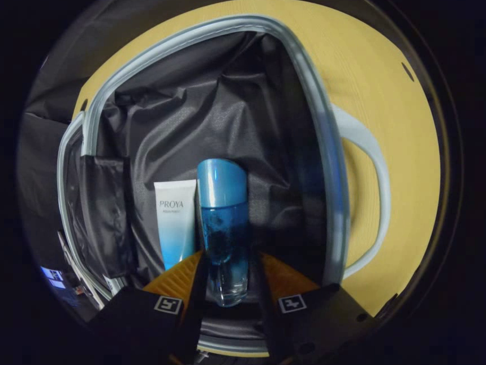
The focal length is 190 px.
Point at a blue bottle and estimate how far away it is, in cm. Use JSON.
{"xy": [223, 214], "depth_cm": 12.6}
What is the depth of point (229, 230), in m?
0.127
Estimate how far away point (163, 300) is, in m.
0.065
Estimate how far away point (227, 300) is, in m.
0.125
